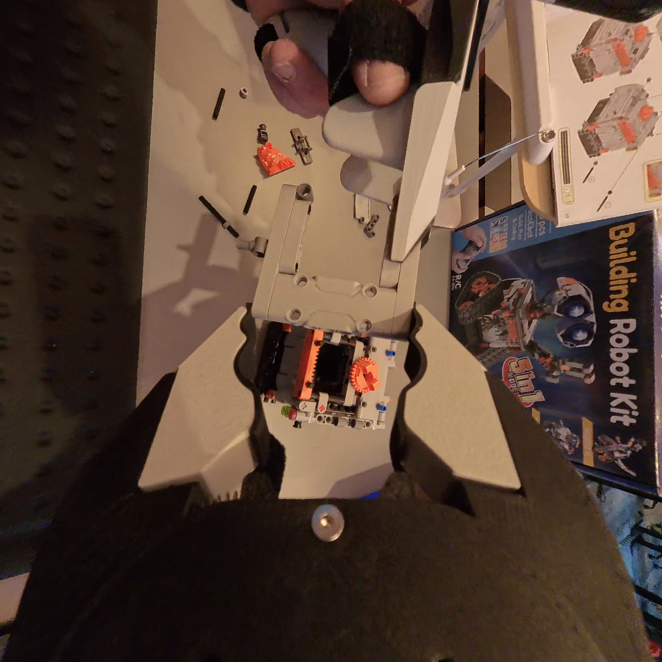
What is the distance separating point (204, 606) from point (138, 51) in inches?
14.01

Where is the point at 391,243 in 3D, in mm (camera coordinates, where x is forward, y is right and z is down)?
(132, 29, -41)

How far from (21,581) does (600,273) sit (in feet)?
1.839

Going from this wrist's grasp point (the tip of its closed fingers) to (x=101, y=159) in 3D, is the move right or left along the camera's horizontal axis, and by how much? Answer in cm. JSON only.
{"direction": "left", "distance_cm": 17.4}

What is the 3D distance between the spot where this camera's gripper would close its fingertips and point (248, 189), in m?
0.206

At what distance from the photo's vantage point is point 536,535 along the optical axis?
0.051m

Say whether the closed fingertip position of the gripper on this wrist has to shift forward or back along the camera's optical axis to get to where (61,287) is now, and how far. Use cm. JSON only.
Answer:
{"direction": "forward", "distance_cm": 4.4}

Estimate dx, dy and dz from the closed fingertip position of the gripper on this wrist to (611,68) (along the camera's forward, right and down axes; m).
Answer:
(0.093, 0.247, -0.217)

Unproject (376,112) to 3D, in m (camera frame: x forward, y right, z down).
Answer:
(0.123, 0.020, -0.096)

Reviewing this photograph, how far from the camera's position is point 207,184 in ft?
0.873

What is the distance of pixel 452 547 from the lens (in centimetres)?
4.6

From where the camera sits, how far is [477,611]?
4.0 centimetres

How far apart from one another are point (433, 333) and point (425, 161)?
6.8 centimetres

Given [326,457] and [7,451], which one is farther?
[326,457]

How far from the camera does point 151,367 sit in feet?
0.786

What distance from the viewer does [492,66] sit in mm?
536

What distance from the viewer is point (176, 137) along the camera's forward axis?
0.253 m

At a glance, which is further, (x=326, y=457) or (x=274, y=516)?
(x=326, y=457)

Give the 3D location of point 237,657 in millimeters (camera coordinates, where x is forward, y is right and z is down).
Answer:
(36, -12, 43)

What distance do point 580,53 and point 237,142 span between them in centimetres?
32.4

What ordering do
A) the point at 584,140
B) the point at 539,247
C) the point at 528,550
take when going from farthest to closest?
the point at 539,247 → the point at 584,140 → the point at 528,550

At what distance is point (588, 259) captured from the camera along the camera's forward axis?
0.300 metres

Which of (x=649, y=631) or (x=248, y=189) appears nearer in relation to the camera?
(x=248, y=189)

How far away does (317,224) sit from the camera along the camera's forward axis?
0.329 m

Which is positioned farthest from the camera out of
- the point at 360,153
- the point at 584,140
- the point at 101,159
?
the point at 584,140

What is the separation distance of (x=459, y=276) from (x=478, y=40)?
0.340 m

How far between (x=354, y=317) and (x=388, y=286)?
0.021 meters
